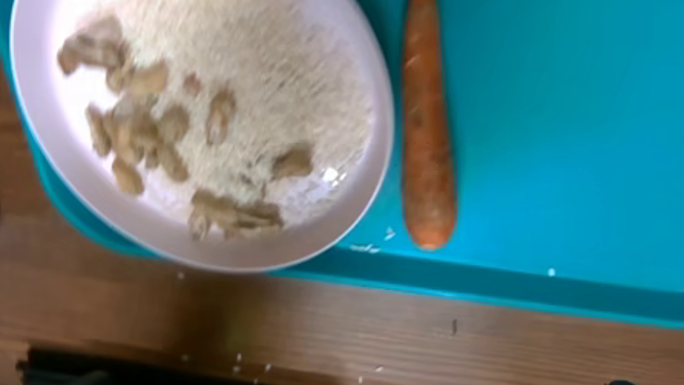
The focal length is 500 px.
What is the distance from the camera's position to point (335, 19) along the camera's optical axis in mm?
219

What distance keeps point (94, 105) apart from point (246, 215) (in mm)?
95

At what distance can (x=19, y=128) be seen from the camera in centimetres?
29.1

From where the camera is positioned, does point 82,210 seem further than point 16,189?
No

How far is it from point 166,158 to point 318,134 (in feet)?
0.279

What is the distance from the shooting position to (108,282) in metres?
0.342

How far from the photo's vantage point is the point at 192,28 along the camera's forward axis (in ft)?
0.775

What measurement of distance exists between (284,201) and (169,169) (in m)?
0.064

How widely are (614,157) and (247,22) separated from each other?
18.5 cm

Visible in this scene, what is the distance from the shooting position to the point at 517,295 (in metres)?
0.280

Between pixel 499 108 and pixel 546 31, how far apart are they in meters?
0.039

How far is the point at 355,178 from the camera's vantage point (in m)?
0.258

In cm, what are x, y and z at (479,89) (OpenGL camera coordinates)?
(6.5, 4.8, -23.5)

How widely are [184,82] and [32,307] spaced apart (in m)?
0.236

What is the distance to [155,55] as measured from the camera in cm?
24.6

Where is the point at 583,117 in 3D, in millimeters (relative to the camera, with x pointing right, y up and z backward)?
(114, 35, -233)

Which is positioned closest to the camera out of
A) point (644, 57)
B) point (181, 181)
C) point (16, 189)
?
point (644, 57)

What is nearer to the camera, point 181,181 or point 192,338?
point 181,181

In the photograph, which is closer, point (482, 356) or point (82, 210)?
point (82, 210)

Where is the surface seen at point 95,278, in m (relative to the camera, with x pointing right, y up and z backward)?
(-0.167, -0.059, -0.341)

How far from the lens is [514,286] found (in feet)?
0.924

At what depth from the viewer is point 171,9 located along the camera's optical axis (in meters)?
0.233

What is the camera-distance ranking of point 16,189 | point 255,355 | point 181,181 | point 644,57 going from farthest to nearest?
point 255,355
point 16,189
point 181,181
point 644,57
